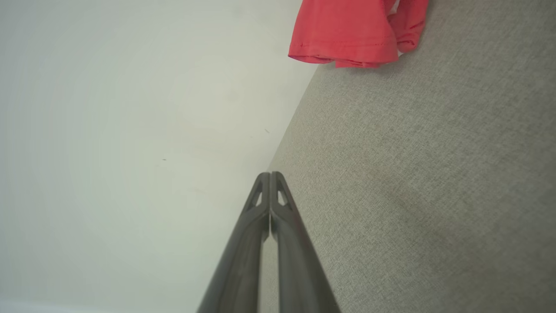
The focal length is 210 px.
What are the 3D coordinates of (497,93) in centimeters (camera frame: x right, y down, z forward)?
(13.1, -4.7, 12.1)

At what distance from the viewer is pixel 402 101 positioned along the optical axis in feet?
0.605

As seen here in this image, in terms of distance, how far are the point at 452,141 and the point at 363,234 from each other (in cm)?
9.4

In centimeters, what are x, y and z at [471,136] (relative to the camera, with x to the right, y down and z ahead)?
(11.9, -2.2, 12.7)

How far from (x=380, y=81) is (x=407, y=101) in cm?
5.2

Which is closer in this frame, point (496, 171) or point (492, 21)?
point (496, 171)

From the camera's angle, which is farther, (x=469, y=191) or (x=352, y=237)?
(x=352, y=237)

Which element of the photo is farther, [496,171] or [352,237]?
[352,237]

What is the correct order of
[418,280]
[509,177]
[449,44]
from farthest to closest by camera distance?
[449,44] → [418,280] → [509,177]

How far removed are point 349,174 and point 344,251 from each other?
2.94 inches

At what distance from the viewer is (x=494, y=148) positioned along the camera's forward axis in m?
0.115

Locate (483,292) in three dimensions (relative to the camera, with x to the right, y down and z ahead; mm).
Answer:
(105, 61, 103)

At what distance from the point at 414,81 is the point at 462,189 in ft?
0.340

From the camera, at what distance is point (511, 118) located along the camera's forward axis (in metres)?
0.112

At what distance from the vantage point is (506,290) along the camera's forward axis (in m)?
0.096

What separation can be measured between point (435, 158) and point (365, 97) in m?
0.118

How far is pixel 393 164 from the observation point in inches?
6.80

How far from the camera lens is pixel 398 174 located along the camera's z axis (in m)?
0.165

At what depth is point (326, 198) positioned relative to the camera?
240mm

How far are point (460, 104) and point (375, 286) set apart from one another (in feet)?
0.459

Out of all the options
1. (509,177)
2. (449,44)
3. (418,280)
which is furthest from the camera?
(449,44)

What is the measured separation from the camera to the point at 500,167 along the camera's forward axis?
0.111 m

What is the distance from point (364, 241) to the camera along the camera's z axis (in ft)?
0.579
